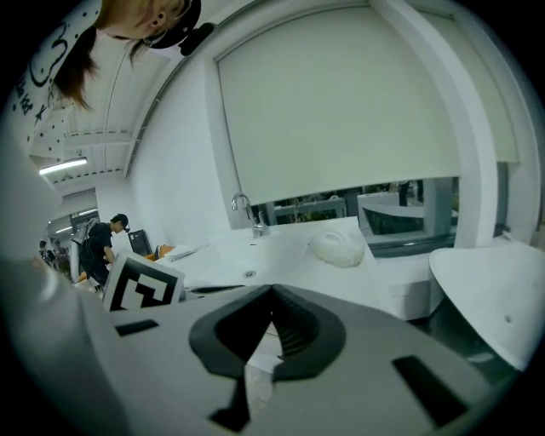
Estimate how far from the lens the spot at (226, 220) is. 0.882 meters.
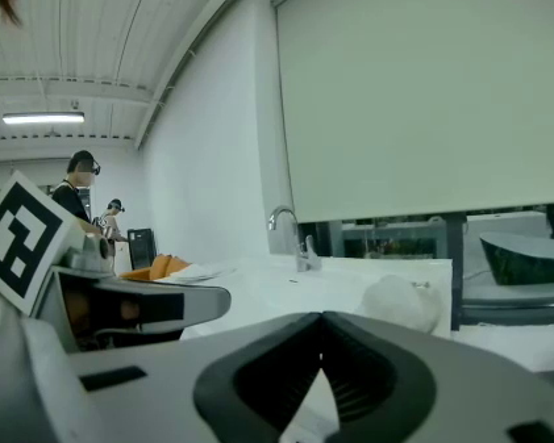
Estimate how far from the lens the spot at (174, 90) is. 2.033 meters.
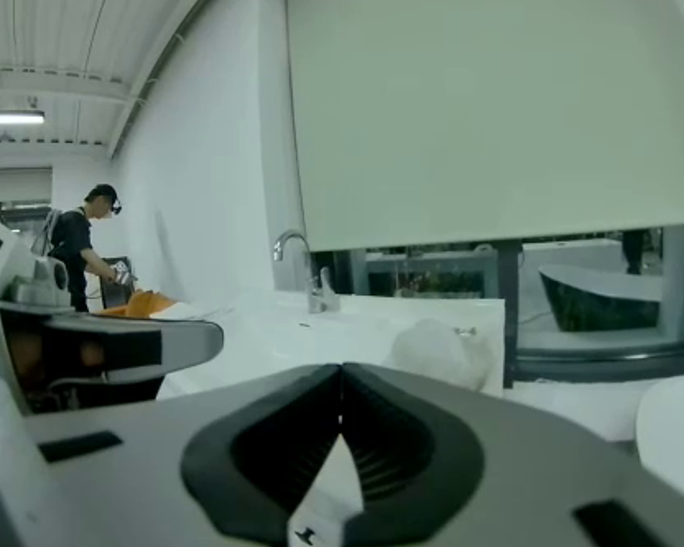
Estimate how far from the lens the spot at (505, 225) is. 0.612 meters.
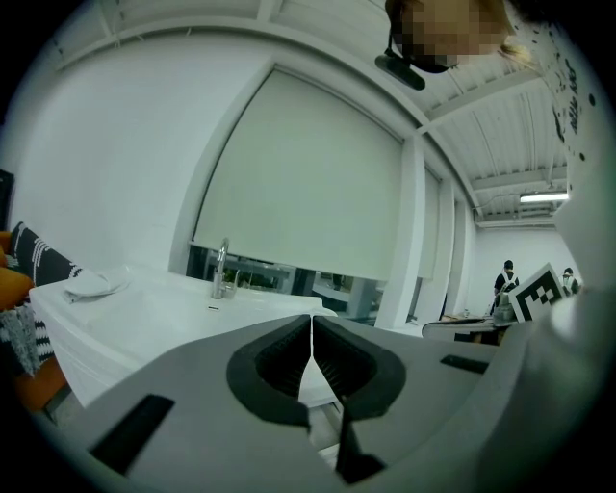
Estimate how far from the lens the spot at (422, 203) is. 1.217 meters.
